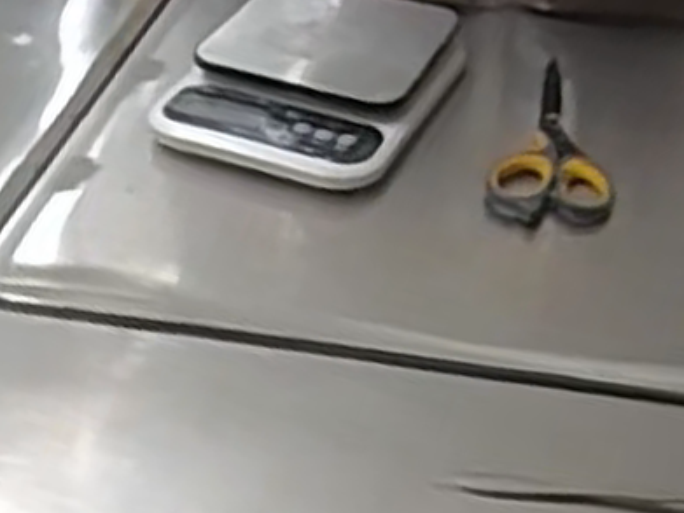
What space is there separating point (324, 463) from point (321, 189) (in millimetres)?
217

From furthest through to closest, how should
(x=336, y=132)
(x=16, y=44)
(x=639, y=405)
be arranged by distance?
(x=16, y=44)
(x=336, y=132)
(x=639, y=405)

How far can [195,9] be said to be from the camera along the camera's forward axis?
0.96 m

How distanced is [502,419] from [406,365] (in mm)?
59

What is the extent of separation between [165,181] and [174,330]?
14.0 cm

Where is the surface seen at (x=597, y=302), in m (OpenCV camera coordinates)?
(0.131, 0.023, 0.674)

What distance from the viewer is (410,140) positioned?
795 mm

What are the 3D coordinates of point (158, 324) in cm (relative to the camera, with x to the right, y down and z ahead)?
(-9.2, 3.4, 67.6)

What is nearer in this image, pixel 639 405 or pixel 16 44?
pixel 639 405

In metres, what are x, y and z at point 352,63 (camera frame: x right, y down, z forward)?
(0.007, -0.118, 0.819)

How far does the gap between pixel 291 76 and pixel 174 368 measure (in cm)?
23.3

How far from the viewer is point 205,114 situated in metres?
0.81

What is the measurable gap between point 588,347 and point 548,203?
136 mm

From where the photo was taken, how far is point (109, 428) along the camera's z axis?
24.39 inches

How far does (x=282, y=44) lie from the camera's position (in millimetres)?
844

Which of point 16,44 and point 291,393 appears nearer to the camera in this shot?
point 291,393

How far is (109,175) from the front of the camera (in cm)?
78.4

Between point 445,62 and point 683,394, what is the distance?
0.30 metres

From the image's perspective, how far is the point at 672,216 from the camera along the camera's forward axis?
741mm

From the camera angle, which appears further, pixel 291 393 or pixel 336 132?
pixel 336 132

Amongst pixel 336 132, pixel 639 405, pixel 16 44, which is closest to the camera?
pixel 639 405

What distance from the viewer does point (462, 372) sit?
648 mm

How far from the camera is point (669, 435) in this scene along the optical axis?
0.61m
